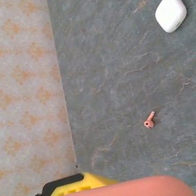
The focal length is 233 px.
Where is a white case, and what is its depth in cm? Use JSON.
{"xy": [171, 12], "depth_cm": 33.2}
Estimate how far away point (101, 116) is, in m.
0.567
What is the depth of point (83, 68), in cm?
59.0
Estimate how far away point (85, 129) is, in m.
0.644
